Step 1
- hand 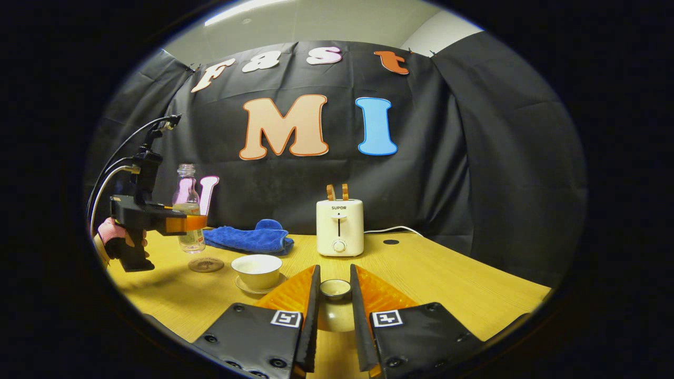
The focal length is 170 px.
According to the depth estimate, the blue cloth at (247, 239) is 451mm from the camera.
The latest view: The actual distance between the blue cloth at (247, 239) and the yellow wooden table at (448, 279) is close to 539mm.
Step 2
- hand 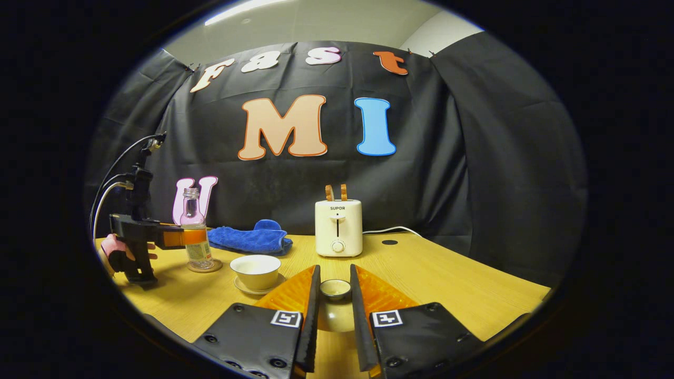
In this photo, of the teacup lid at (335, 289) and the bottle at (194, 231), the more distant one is the bottle.
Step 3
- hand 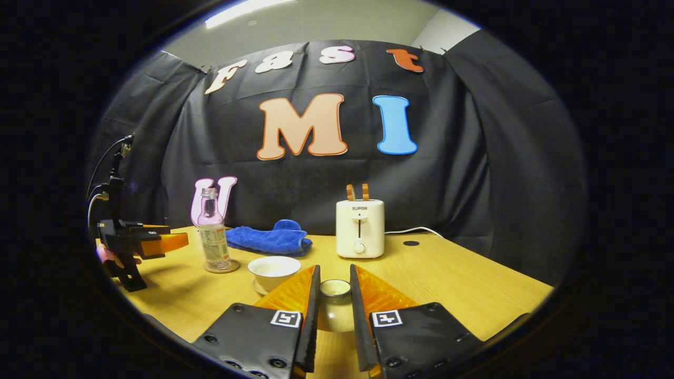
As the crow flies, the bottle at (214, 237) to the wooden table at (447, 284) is 480mm.
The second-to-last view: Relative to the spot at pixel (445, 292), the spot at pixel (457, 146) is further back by 399mm.
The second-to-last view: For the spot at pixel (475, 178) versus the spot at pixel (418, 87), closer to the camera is the spot at pixel (475, 178).
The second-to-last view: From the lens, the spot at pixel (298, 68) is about 609mm away.
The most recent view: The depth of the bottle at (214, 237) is 280mm.
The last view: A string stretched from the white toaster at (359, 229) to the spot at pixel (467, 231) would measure 561mm.
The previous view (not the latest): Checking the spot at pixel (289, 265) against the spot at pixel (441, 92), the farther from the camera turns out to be the spot at pixel (441, 92).
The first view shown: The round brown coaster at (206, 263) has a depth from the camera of 284mm.
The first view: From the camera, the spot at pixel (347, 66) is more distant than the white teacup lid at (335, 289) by 502mm.
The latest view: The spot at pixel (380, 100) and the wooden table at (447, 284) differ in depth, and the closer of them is the wooden table at (447, 284).
